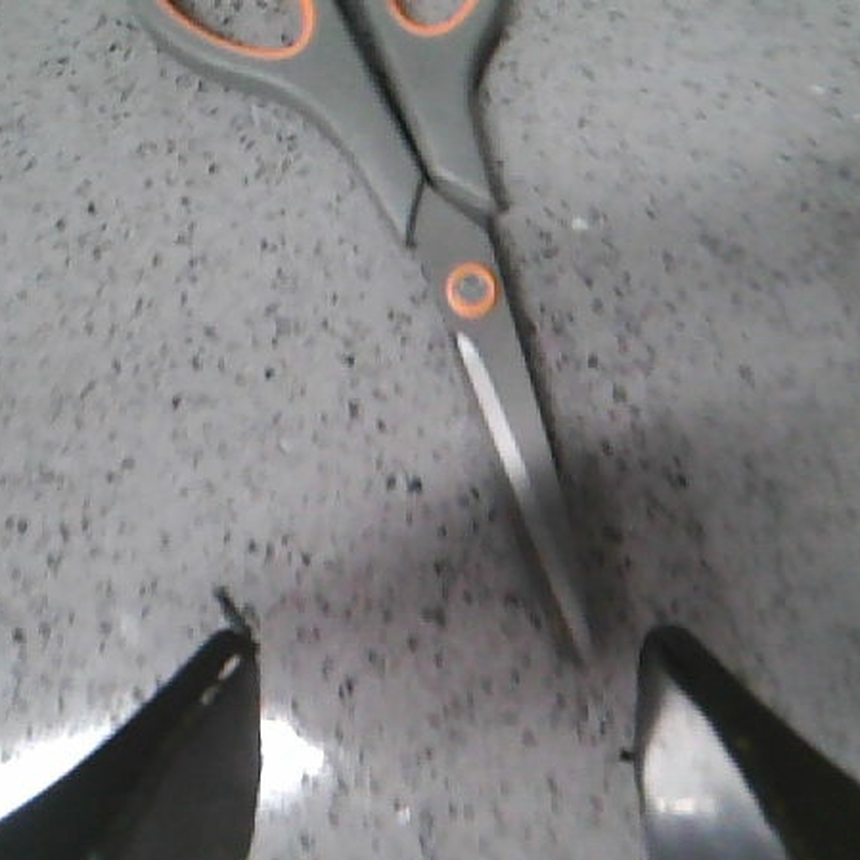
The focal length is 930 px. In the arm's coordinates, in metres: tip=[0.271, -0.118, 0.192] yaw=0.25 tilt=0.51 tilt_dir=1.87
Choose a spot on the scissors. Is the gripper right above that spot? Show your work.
Scissors: pixel (385, 81)
Going straight down, the gripper lands at: (468, 647)
Offset right in the picture: about -0.014 m
Offset up in the picture: about 0.122 m
Picture right, in the arm's axes = (cos(yaw), sin(yaw)) = (cos(0.25), sin(0.25)) = (0.969, 0.247)
Picture up, in the arm's axes = (-sin(yaw), cos(yaw)) = (-0.247, 0.969)
Move = offset right * picture right + offset up * picture up = -0.014 * (0.969, 0.247) + 0.122 * (-0.247, 0.969) = (-0.044, 0.115) m
New position = tip + move = (0.271, -0.118) + (-0.044, 0.115) = (0.227, -0.003) m
Length of the move = sqrt((-0.044)^2 + 0.115^2) = 0.123 m
Lined up (within 0.02 m)? 0.123 >= 0.02, so no
